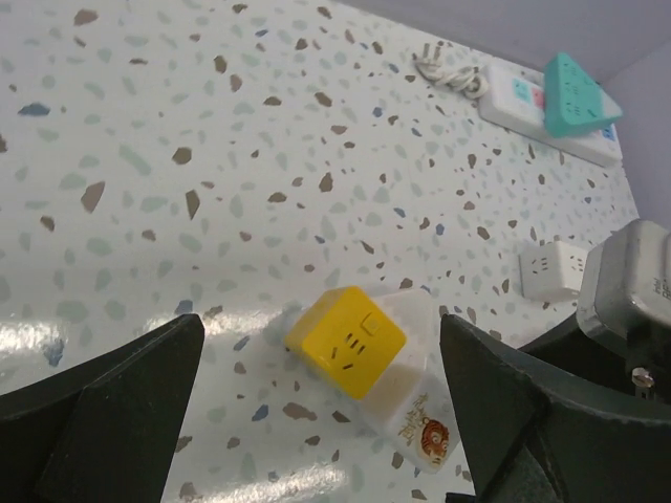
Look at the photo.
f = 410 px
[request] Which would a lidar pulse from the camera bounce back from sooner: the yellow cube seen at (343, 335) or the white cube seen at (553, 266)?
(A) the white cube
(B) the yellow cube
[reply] (B)
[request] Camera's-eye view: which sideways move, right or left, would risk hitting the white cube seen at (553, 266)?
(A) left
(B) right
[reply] (B)
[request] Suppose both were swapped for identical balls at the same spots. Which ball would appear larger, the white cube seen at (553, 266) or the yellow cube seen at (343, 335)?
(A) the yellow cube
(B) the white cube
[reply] (A)
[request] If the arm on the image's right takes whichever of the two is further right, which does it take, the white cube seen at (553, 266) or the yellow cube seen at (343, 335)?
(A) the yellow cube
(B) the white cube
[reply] (B)
